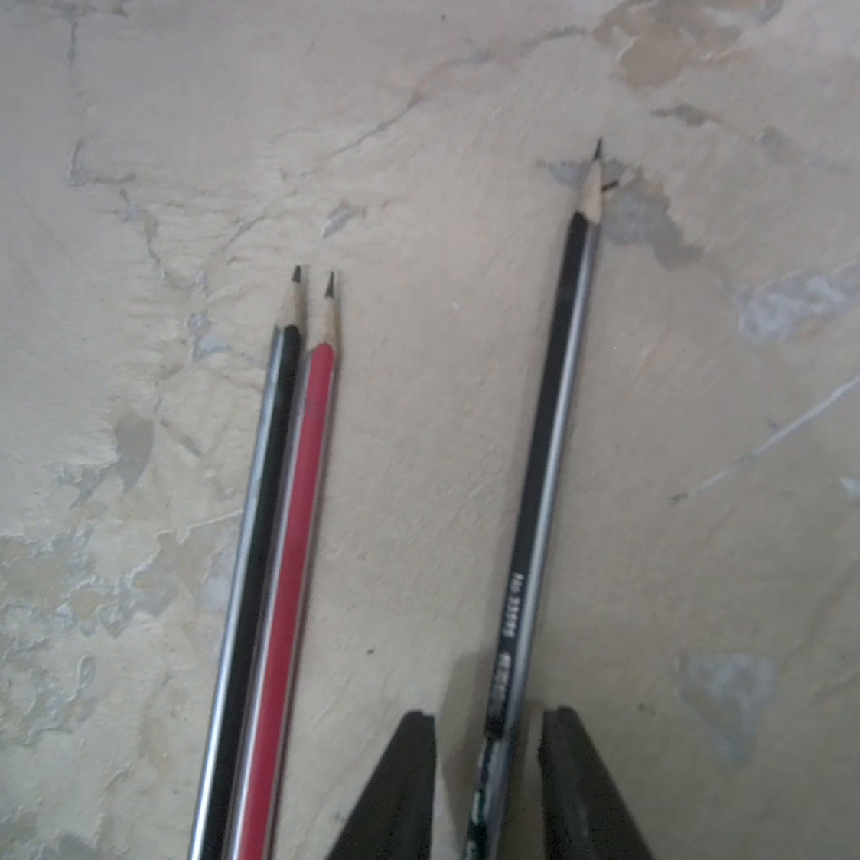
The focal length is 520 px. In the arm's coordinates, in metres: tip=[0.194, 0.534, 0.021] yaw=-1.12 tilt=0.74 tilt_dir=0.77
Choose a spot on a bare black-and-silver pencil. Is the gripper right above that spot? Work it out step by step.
Bare black-and-silver pencil: pixel (545, 477)
Going straight down, the gripper lands at: (498, 742)
Error right in the image ≈ 0.011 m
Error up in the image ≈ 0.048 m
Image right, in the arm's axes = (cos(yaw), sin(yaw)) = (cos(-1.12), sin(-1.12)) = (0.436, -0.900)
Image up, in the arm's axes = (-sin(yaw), cos(yaw)) = (0.900, 0.436)
Move = error right × image right + error up × image up = 0.011 × (0.436, -0.900) + 0.048 × (0.900, 0.436) = (0.048, 0.011) m
Target = tip + move = (0.194, 0.534) + (0.048, 0.011) = (0.242, 0.545) m
Distance to move = √(0.048² + 0.011²) = 0.049 m
Lined up (within 0.02 m)? 0.049 ≥ 0.02, so no
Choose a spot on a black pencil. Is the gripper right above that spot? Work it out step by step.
Black pencil: pixel (258, 595)
Going straight down, the gripper lands at: (498, 742)
Error right in the image ≈ -0.057 m
Error up in the image ≈ 0.025 m
Image right, in the arm's axes = (cos(yaw), sin(yaw)) = (cos(-1.12), sin(-1.12)) = (0.436, -0.900)
Image up, in the arm's axes = (-sin(yaw), cos(yaw)) = (0.900, 0.436)
Move = error right × image right + error up × image up = -0.057 × (0.436, -0.900) + 0.025 × (0.900, 0.436) = (-0.002, 0.062) m
Target = tip + move = (0.194, 0.534) + (-0.002, 0.062) = (0.192, 0.596) m
Distance to move = √((-0.002)² + 0.062²) = 0.062 m
Lined up (within 0.02 m)? 0.062 ≥ 0.02, so no
